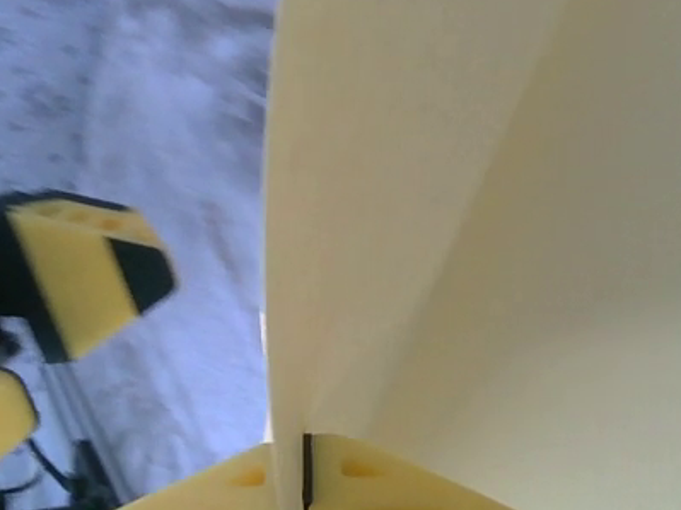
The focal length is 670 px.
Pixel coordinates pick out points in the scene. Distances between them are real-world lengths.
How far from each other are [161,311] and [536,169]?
1.036 feet

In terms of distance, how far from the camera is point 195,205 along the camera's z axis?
1.319 ft

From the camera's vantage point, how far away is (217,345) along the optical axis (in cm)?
36.7

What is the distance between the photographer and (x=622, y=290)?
17.2cm

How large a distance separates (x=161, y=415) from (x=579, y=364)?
1.050 ft

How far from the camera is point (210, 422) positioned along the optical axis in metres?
0.370

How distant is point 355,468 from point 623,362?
11.1 centimetres

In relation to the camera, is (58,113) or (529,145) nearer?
(529,145)

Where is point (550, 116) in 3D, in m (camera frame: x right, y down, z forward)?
(0.057, -0.038, 0.185)

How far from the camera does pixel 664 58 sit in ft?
0.535

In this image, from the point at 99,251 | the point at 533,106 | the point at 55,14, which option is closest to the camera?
the point at 533,106

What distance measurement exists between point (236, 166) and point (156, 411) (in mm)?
184

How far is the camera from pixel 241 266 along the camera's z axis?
0.348 m

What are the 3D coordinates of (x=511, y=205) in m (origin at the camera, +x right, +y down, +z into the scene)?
(0.048, -0.014, 0.193)

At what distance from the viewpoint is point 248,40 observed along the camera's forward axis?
35.4 cm

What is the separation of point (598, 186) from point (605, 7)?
47 millimetres

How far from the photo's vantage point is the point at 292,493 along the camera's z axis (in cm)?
7.4

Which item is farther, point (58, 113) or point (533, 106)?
point (58, 113)

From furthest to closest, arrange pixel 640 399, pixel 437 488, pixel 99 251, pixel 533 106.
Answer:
pixel 99 251
pixel 533 106
pixel 640 399
pixel 437 488

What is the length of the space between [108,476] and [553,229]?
1.483ft

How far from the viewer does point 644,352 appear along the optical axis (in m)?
0.167

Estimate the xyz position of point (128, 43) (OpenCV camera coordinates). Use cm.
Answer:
(-17.7, -17.7, 53.8)
